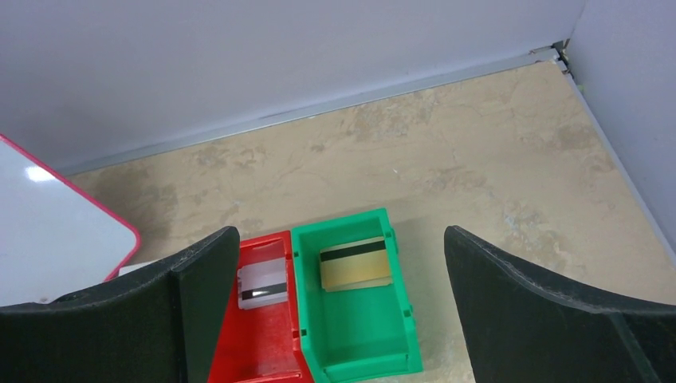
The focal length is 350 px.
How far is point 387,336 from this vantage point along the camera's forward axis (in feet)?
1.398

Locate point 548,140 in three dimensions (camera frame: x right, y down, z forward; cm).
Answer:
(29.5, -8.3, 49.7)

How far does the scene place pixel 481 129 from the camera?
528mm

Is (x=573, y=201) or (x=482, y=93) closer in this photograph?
(x=573, y=201)

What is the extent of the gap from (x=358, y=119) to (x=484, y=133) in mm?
201

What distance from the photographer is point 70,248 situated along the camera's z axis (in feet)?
1.583

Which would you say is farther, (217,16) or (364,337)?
(217,16)

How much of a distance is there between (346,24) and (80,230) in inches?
18.89

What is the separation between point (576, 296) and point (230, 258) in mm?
115

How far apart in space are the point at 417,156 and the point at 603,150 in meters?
0.253

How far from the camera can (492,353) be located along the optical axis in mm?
102

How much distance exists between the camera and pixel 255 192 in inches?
22.03

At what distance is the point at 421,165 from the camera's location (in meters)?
0.521

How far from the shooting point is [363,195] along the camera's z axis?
519 millimetres

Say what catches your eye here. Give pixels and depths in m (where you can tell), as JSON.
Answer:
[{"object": "red bin", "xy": [271, 351], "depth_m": 0.443}, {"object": "green bin", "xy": [398, 351]}]

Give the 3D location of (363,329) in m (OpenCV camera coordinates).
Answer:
(0.023, 0.166, 0.435)

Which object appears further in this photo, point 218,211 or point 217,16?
point 218,211

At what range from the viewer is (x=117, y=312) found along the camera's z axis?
2.74 inches
